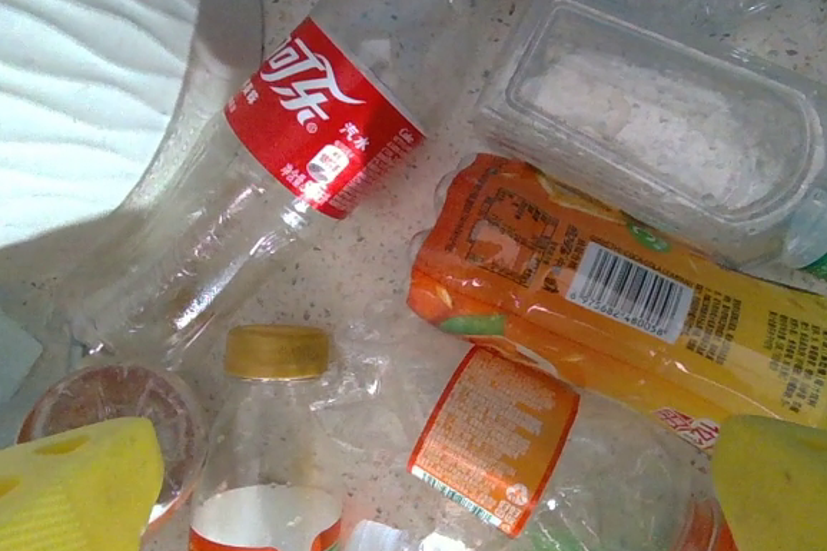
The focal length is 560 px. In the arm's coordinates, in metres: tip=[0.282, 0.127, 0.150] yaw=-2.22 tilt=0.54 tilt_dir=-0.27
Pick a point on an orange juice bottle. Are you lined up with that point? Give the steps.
Orange juice bottle: at (638, 304)
Where the gripper would land: (495, 353)
Gap right in the picture: about 0.043 m
Gap up in the picture: about 0.018 m
Picture right, in the arm's axes = (cos(yaw), sin(yaw)) = (cos(-2.22), sin(-2.22)) = (-0.605, -0.797)
Picture up, in the arm's axes = (-sin(yaw), cos(yaw)) = (0.797, -0.605)
Move = gap right * picture right + gap up * picture up = 0.043 * (-0.605, -0.797) + 0.018 * (0.797, -0.605) = (-0.012, -0.045) m
New position = tip + move = (0.282, 0.127) + (-0.012, -0.045) = (0.270, 0.082) m
Length of the move = sqrt((-0.012)^2 + (-0.045)^2) = 0.047 m
Lined up (within 0.02 m)? 0.047 >= 0.02, so no
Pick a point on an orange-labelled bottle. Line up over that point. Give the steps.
Orange-labelled bottle: at (497, 440)
Where the gripper would land: (495, 353)
Gap right in the picture: about 0.001 m
Gap up in the picture: about -0.026 m
Picture right, in the arm's axes = (cos(yaw), sin(yaw)) = (cos(-2.22), sin(-2.22)) = (-0.605, -0.797)
Picture up, in the arm's axes = (-sin(yaw), cos(yaw)) = (0.797, -0.605)
Move = gap right * picture right + gap up * picture up = 0.001 * (-0.605, -0.797) + (-0.026) * (0.797, -0.605) = (-0.021, 0.015) m
New position = tip + move = (0.282, 0.127) + (-0.021, 0.015) = (0.261, 0.142) m
Length of the move = sqrt((-0.021)^2 + 0.015^2) = 0.026 m
Lined up to begin with (within 0.02 m)? 0.026 >= 0.02, so no
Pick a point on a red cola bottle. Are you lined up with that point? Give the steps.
Red cola bottle: at (324, 103)
Where the gripper would land: (495, 353)
Gap right in the picture: about -0.053 m
Gap up in the picture: about 0.081 m
Picture right, in the arm's axes = (cos(yaw), sin(yaw)) = (cos(-2.22), sin(-2.22)) = (-0.605, -0.797)
Picture up, in the arm's axes = (-sin(yaw), cos(yaw)) = (0.797, -0.605)
Move = gap right * picture right + gap up * picture up = -0.053 * (-0.605, -0.797) + 0.081 * (0.797, -0.605) = (0.097, -0.007) m
New position = tip + move = (0.282, 0.127) + (0.097, -0.007) = (0.379, 0.120) m
Length of the move = sqrt(0.097^2 + (-0.007)^2) = 0.097 m
Lined up (within 0.02 m)? 0.097 >= 0.02, so no
